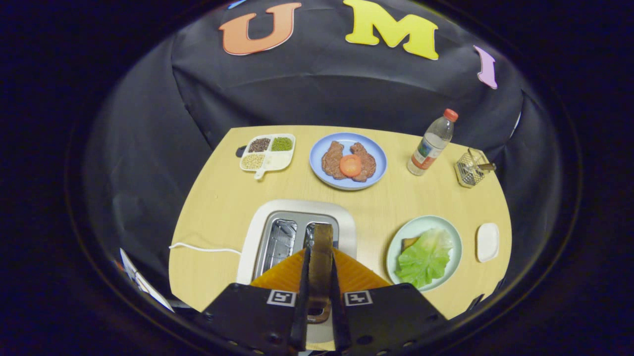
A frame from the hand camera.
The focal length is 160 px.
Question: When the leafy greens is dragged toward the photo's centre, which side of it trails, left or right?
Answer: right

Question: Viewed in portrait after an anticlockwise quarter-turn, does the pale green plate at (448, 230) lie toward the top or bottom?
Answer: top

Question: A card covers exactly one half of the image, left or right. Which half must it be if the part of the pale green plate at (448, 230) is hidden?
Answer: right

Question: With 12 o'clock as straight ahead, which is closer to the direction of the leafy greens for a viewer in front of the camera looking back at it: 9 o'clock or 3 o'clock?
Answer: 9 o'clock

